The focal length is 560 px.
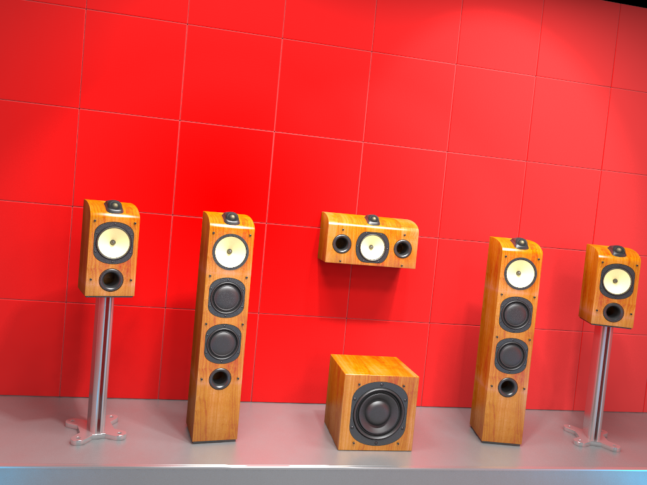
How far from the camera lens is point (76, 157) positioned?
2.87 metres

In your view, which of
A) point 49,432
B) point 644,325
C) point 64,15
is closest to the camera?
point 49,432

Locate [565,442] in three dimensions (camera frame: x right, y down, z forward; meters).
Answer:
(1.27, 1.05, 2.95)

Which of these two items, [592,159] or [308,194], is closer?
[308,194]

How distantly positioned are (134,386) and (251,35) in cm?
197

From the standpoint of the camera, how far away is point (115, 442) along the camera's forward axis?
246 cm

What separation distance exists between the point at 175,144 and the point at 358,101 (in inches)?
40.3

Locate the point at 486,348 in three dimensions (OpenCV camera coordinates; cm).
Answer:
(84, 55, 288)

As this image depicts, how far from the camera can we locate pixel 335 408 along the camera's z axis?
2.69 meters

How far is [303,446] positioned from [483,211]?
168cm

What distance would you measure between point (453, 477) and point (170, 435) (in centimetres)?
130

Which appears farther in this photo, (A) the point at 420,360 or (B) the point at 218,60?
(A) the point at 420,360

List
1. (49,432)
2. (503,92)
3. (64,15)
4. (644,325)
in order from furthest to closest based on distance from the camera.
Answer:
(644,325), (503,92), (64,15), (49,432)

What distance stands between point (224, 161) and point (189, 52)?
59 centimetres

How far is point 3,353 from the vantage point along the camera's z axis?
2.87 m

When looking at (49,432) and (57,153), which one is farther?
(57,153)

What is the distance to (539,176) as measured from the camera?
3.34 metres

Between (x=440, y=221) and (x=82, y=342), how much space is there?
2069mm

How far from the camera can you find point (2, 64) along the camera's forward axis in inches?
109

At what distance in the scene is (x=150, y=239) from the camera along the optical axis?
2960mm

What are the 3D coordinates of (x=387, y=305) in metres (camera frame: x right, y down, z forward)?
(0.37, 0.37, 3.22)

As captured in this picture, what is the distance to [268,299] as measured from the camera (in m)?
3.10

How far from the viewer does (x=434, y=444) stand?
2755 mm
